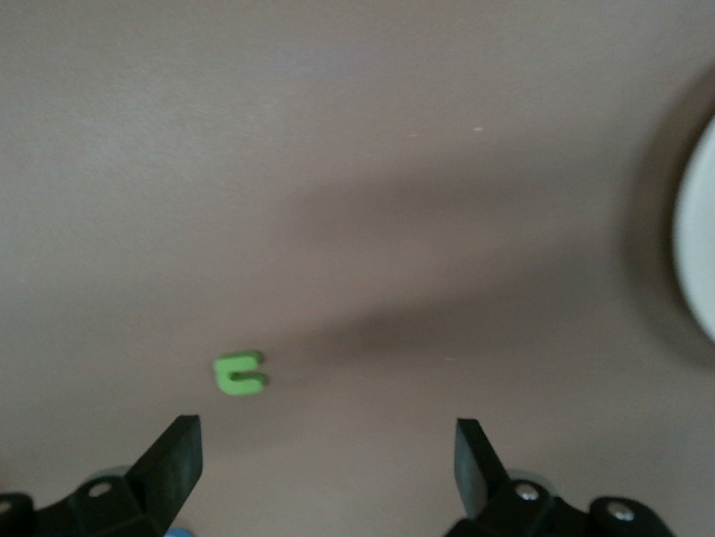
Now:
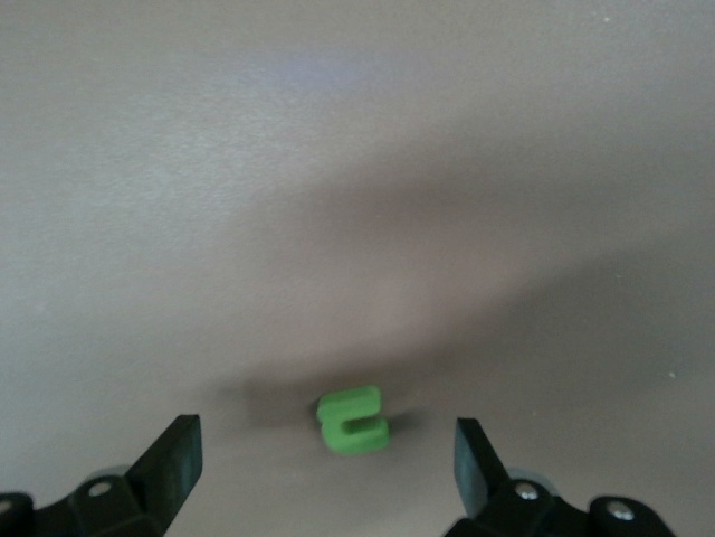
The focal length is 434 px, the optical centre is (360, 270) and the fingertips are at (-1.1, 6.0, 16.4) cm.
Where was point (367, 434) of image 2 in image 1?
[246, 382]
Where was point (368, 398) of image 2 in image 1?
[249, 359]
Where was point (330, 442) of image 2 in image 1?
[220, 384]
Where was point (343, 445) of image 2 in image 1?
[229, 388]
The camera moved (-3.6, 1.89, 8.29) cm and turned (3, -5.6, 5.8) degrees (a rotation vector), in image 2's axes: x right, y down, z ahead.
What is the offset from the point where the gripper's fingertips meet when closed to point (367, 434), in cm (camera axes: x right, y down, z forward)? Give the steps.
Match in image 1: (246, 382)
Lens distortion: small
Corrected for the turn = (246, 382) rotated by (-3, 5.6, -5.8) degrees = (302, 413)
Parallax in x = 302 − 367 = -65 px
Pixels from centre = 302 − 360 = -58 px
Depth = (focal length × move right − pixels from centre × move ahead) / parallax = (434 × (-3.6) − (-58) × 8.29) / (-65) = (-1562.4 − (-480.82)) / (-65) = -1081.58 / (-65) = 16.6 cm
Right of the camera = (x − centre x) × depth / focal length = (367 − 360) × 16.6 / 434 = 0.3 cm
Down from the camera = (y − centre y) × depth / focal length = (434 − 270) × 16.6 / 434 = 6.3 cm
Offset = (right, down, depth) − fingertips = (0.3, 6.3, 16.6) − (-1.1, 6.0, 16.4) = (1.4, 0.3, 0.2) cm
Would closing now pinch that exact spot? yes
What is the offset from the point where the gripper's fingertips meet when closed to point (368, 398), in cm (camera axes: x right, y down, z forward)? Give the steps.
Match in image 1: (249, 359)
Lens distortion: small
Corrected for the turn = (249, 359) rotated by (-3, 5.6, -5.8) degrees = (303, 390)
Parallax in x = 303 − 368 = -65 px
Pixels from centre = 303 − 360 = -57 px
Depth = (focal length × move right − pixels from centre × move ahead) / parallax = (434 × (-3.6) − (-57) × 8.29) / (-65) = (-1562.4 − (-472.53)) / (-65) = -1089.87 / (-65) = 16.8 cm
Right of the camera = (x − centre x) × depth / focal length = (368 − 360) × 16.8 / 434 = 0.3 cm
Down from the camera = (y − centre y) × depth / focal length = (398 − 270) × 16.8 / 434 = 5.0 cm
Offset = (right, down, depth) − fingertips = (0.3, 5.0, 16.8) − (-1.1, 6.0, 16.4) = (1.4, -1.0, 0.4) cm
Would closing now pinch that exact spot? maybe
